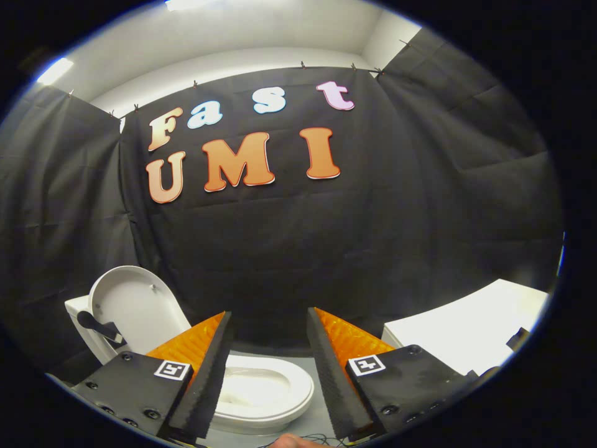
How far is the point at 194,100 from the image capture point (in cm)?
110.0

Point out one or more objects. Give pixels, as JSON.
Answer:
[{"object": "white toilet", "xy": [263, 391]}]

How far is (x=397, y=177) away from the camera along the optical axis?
3.248 feet

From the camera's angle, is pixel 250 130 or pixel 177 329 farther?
pixel 250 130

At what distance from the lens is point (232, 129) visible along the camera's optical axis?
3.483 feet

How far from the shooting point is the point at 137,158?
3.792ft

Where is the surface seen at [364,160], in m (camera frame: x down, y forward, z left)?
(-0.388, 1.004, -0.362)

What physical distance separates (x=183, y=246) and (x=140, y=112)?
5.055ft

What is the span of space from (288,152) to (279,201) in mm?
308

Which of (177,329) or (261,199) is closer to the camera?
(177,329)

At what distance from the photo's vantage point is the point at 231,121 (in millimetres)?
1065

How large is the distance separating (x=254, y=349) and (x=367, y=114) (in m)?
1.822

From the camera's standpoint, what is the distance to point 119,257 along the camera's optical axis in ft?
3.130

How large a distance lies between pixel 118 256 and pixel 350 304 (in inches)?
59.64

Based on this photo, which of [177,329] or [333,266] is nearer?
[177,329]

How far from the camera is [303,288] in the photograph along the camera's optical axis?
3.395 ft

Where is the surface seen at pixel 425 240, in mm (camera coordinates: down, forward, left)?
(94, 978, -713)

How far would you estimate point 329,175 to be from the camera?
1019 millimetres
